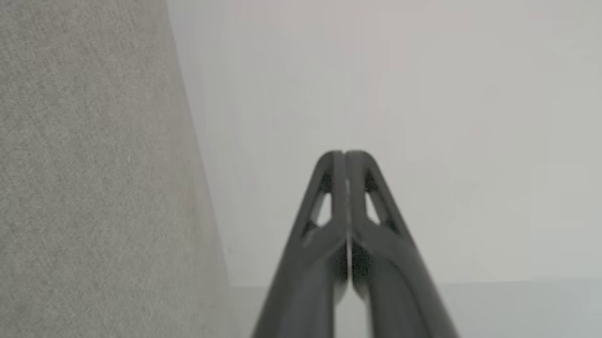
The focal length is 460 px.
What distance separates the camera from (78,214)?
26.7cm

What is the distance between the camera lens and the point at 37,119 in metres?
0.23

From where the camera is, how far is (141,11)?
0.34 m

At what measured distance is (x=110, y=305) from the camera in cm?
30.6

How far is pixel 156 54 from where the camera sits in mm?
366

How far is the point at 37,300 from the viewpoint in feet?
0.79

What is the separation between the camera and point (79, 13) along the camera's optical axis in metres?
0.26

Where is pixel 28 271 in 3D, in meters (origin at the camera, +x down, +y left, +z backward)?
(0.046, 0.123, -0.233)

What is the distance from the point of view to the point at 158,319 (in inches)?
14.83

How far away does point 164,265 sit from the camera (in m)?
0.38
